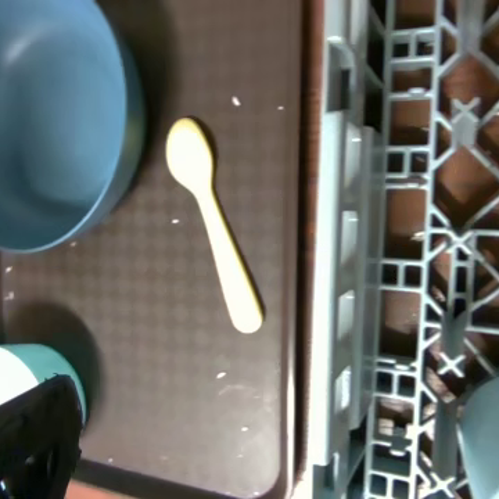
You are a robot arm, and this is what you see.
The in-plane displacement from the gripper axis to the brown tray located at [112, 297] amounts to 14.6 cm left and 11.5 cm down.
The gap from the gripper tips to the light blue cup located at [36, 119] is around 37.9 cm.
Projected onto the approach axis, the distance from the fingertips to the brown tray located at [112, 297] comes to 23.8 cm.
